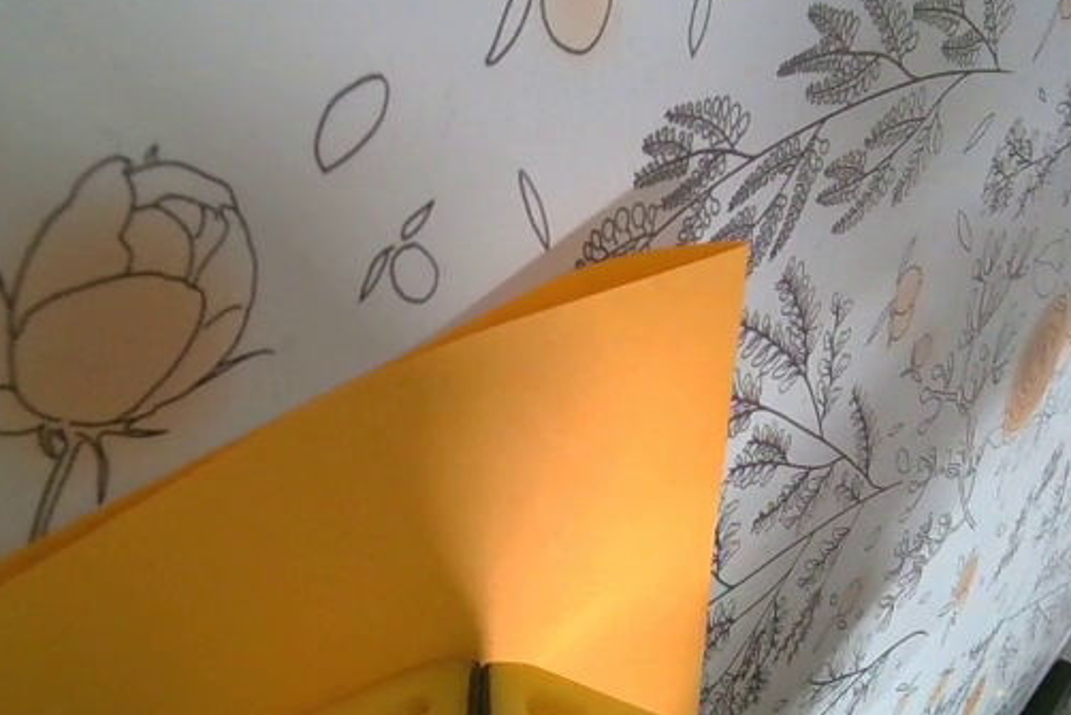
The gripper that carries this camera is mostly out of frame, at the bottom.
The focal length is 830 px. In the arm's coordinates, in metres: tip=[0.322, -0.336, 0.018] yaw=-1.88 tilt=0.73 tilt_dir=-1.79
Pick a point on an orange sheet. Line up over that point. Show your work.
Orange sheet: at (504, 496)
Spot straight below the gripper: (470, 695)
Offset right in the picture ≈ 0.003 m
Offset up in the picture ≈ 0.025 m
Picture right, in the arm's axes = (cos(yaw), sin(yaw)) = (cos(-1.88), sin(-1.88)) = (-0.304, -0.953)
Picture up, in the arm's axes = (-sin(yaw), cos(yaw)) = (0.953, -0.304)
Move = offset right × picture right + offset up × picture up = 0.003 × (-0.304, -0.953) + 0.025 × (0.953, -0.304) = (0.023, -0.010) m
Goal = tip + move = (0.322, -0.336) + (0.023, -0.010) = (0.345, -0.346) m
Length of the move = √(0.023² + (-0.010)²) = 0.025 m
Lined up already (within 0.02 m)? 0.025 ≥ 0.02, so no
